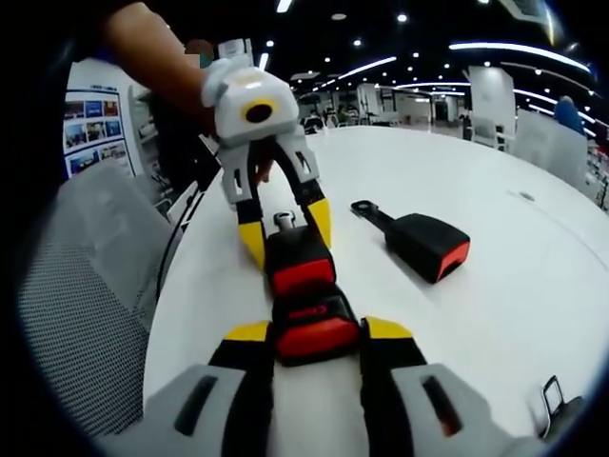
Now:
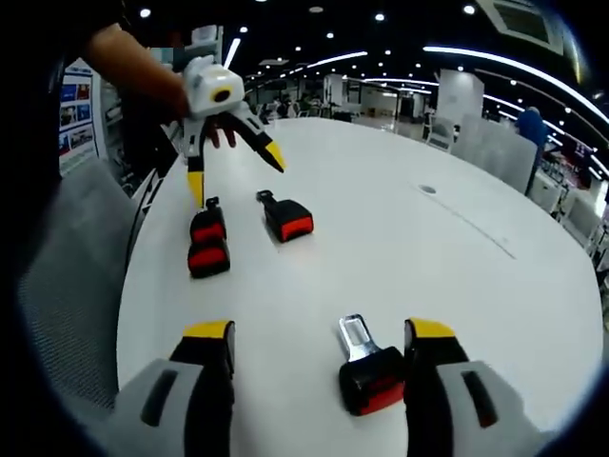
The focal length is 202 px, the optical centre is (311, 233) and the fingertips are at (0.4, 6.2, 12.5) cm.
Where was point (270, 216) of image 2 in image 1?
[400, 240]
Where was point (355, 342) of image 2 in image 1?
out of view
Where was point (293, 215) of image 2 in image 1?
[450, 241]
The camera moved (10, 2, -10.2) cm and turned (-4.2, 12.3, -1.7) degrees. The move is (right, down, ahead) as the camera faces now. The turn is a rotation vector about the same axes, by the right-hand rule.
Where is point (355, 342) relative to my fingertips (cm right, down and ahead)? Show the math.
Match in image 1: out of view, so can't triangulate
Estimated depth ≈ 14.7 cm
Right of the camera ≈ 3.6 cm
Down from the camera ≈ 9.0 cm
Offset = (right, down, depth) - fingertips = (3.6, 9.0, 14.7) - (0.4, 6.2, 12.5) = (3.2, 2.8, 2.2) cm
Between the fingers? no
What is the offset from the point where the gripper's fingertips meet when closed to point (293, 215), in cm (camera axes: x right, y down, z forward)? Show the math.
Match in image 1: (450, 241)
Lens distortion: too large to triangulate
Estimated depth ≈ 25.3 cm
Right of the camera = (x - centre x) * depth / focal length = (293 - 311) * 25.3 / 202 = -2.3 cm
Down from the camera = (y - centre y) * depth / focal length = (215 - 233) * 25.3 / 202 = -2.3 cm
Offset = (right, down, depth) - fingertips = (-2.3, -2.3, 25.3) - (0.4, 6.2, 12.5) = (-2.7, -8.5, 12.8) cm
Between the fingers? no
